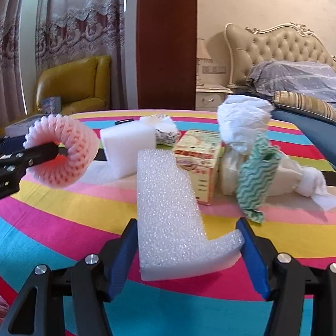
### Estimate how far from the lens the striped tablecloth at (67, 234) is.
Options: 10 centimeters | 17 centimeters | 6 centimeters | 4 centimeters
17 centimeters

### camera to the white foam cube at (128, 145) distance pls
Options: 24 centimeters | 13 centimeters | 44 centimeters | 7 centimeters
24 centimeters

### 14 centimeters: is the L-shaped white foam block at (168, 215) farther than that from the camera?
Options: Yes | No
No

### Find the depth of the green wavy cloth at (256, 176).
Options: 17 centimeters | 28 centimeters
17 centimeters

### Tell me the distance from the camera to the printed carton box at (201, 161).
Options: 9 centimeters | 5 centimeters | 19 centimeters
19 centimeters

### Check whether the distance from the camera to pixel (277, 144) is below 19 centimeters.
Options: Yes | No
No

